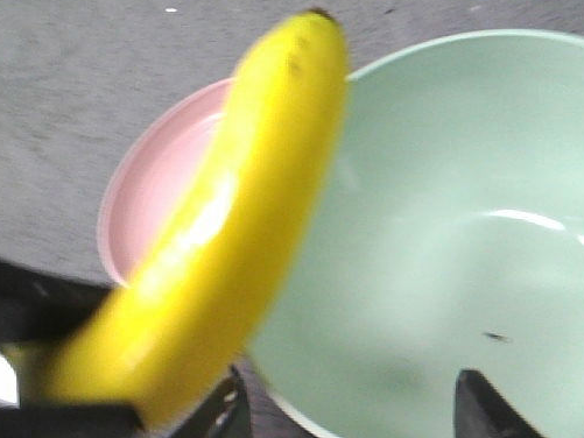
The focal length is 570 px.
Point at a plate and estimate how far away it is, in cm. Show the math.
Location: (152, 190)
Opposite edges: (100, 258), (207, 86)
Apparent span = sqrt((207 - 100)^2 + (258 - 86)^2) = 203 px
True span ≈ 15.7 cm
Distance from the camera = focal length * true span / apparent span = 570 * 15.7 / 203 = 44.1 cm
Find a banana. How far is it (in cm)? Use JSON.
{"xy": [222, 226], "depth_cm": 16.8}
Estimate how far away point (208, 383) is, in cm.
18.4
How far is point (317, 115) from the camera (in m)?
0.178
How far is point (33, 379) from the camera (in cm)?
19.0
